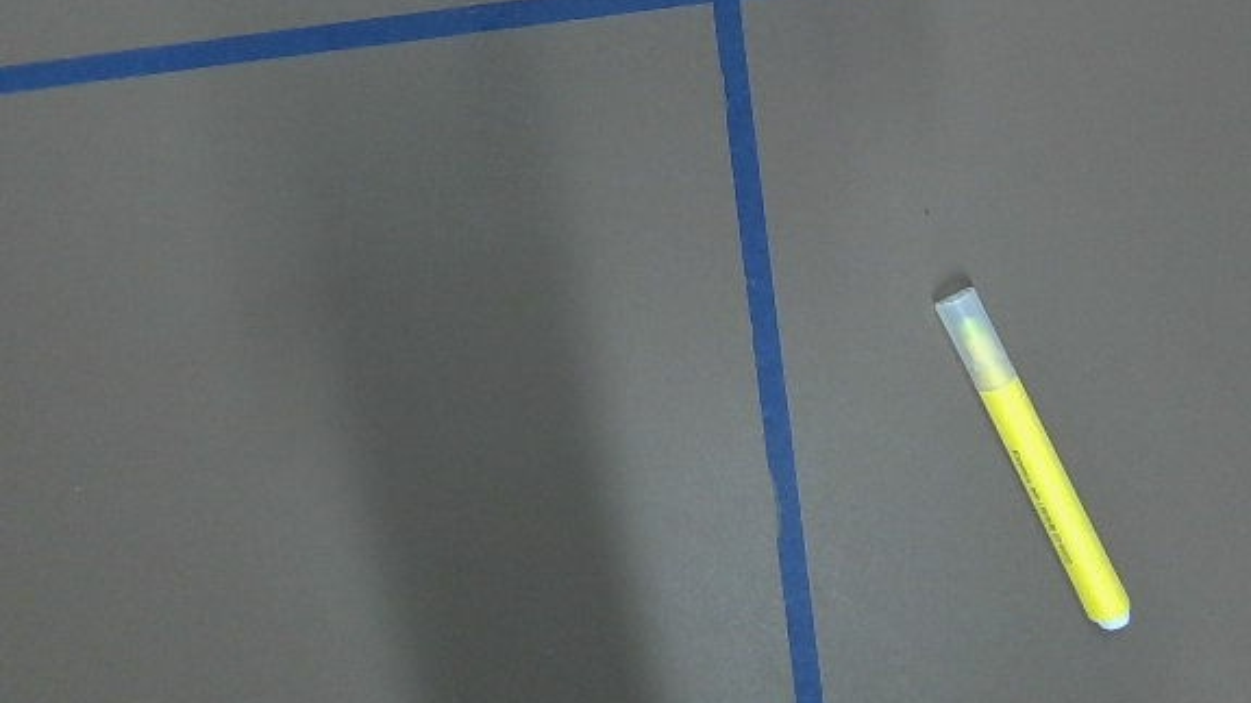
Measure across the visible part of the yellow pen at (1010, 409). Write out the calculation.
Real size ≈ 13.7 cm
Opposite edges: (951, 289), (1119, 629)
Size in the image = √((1119 − 951)² + (629 − 289)²) = 379 px
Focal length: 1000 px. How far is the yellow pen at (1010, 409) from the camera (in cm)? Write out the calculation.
Depth = focal length × real size ÷ size in the image = 1000 × 13.7 ÷ 379 = 36.1 cm
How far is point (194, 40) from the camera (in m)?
0.375
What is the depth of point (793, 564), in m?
0.376
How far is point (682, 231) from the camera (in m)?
0.373
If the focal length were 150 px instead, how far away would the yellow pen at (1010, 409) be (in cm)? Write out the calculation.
Depth = focal length × real size ÷ size in the image = 150 × 13.7 ÷ 379 = 5.4 cm
